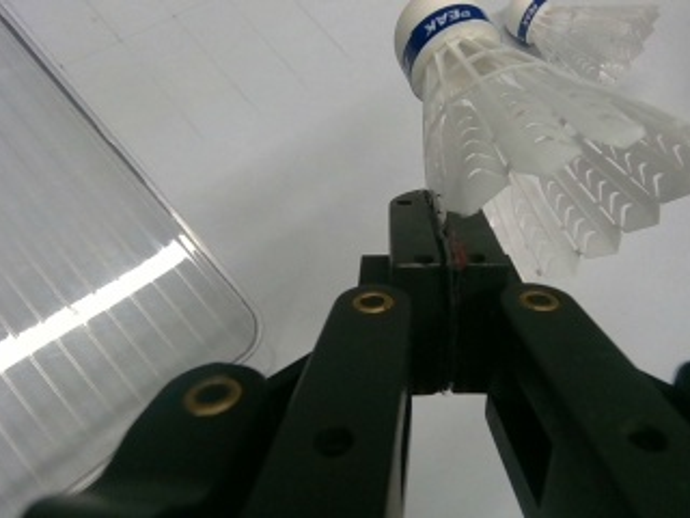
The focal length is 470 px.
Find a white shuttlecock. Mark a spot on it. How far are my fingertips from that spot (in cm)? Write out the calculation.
Where the fingertips would meet: at (426, 239), depth ≈ 10.8 cm
White shuttlecock: at (587, 37), depth ≈ 24.5 cm
Ahead = object depth − fingertip depth = 24.5 − 10.8 = 13.7 cm
Right of the fingertips ≈ 9.1 cm
Down from the fingertips ≈ -11.2 cm
Total distance = √(ahead² + right² + down²) = √(13.7² + 9.1² + (-11.2)²) = 19.9 cm
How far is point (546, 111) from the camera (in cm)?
9.6
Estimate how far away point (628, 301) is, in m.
0.249
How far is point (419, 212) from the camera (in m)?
0.113
